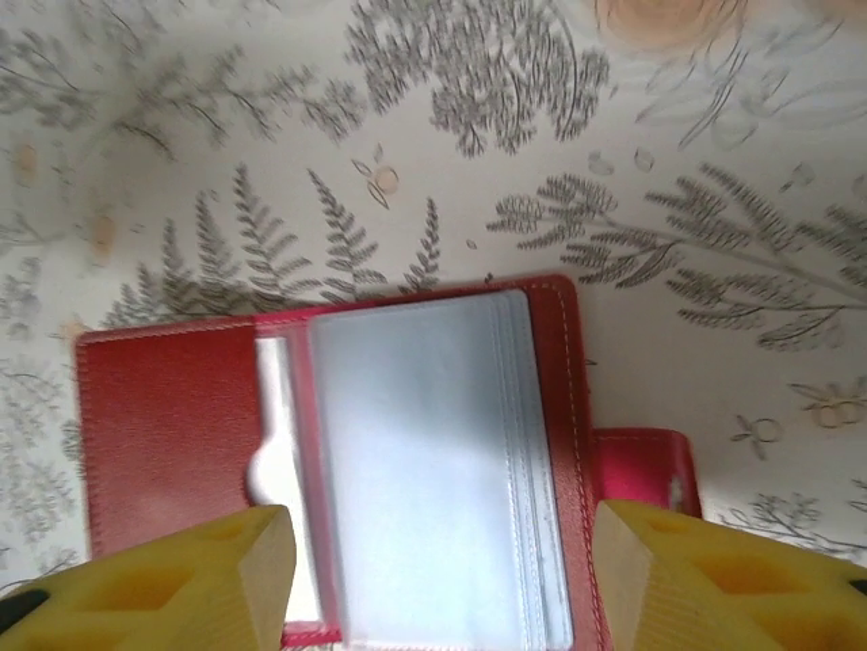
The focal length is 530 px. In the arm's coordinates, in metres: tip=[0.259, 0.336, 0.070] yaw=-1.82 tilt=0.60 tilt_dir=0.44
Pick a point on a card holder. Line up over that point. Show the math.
Card holder: at (163, 414)
Where the gripper would land: (522, 457)
Gap right in the picture: about -0.109 m
Gap up in the picture: about 0.009 m
Picture right, in the arm's axes = (cos(yaw), sin(yaw)) = (cos(-1.82), sin(-1.82)) = (-0.247, -0.969)
Picture up, in the arm's axes = (-sin(yaw), cos(yaw)) = (0.969, -0.247)
Move = gap right * picture right + gap up * picture up = -0.109 * (-0.247, -0.969) + 0.009 * (0.969, -0.247) = (0.036, 0.103) m
Goal = tip + move = (0.259, 0.336) + (0.036, 0.103) = (0.295, 0.439) m
Distance to move = sqrt(0.036^2 + 0.103^2) = 0.109 m
Already lined up (within 0.02 m)? 0.109 >= 0.02, so no
